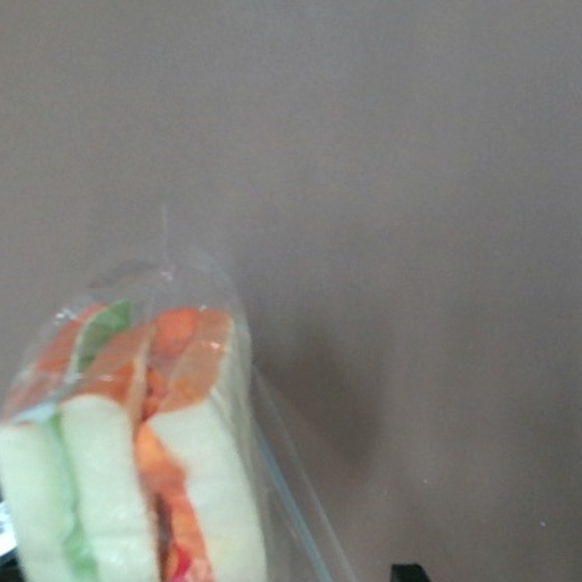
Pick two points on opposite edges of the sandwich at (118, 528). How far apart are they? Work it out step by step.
True size ≈ 5.1 cm
Edge pixels: (16, 537), (259, 516)
Size in pixels = √((259 - 16)² + (537 - 516)²) = 244 px
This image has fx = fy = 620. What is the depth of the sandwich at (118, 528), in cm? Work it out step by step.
Distance from the camera = focal length × true size / size in pixels = 620 × 5.1 / 244 = 13.0 cm
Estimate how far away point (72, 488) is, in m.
0.124
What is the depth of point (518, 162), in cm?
34.6
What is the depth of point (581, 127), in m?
0.343
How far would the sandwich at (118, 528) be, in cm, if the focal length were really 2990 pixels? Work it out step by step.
Distance from the camera = focal length × true size / size in pixels = 2990 × 5.1 / 244 = 62.5 cm
